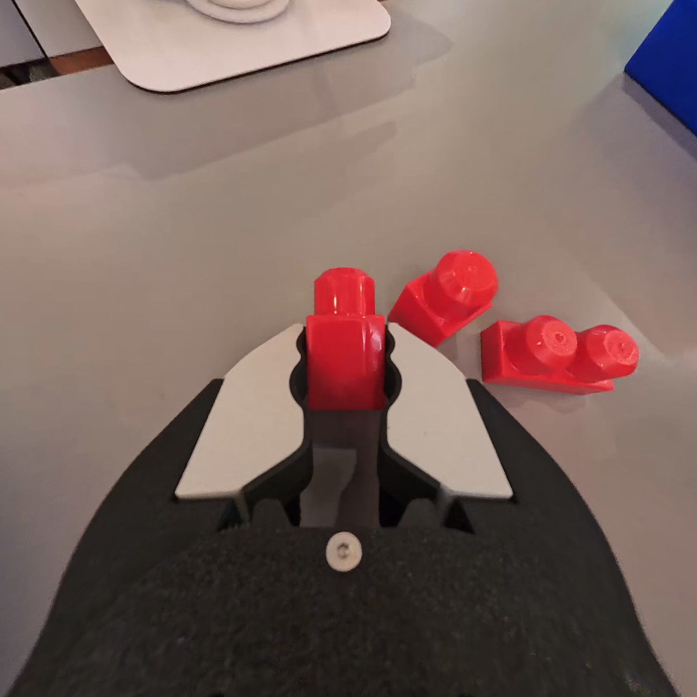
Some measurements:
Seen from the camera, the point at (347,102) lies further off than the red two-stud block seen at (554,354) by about 0.089 m.
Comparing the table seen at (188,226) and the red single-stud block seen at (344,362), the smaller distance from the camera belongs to the red single-stud block.
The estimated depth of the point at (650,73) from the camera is 0.269 m.
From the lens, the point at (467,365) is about 0.170 m away.
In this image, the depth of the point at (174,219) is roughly 0.175 m.
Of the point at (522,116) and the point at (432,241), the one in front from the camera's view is the point at (432,241).
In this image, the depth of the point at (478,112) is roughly 0.239 m.
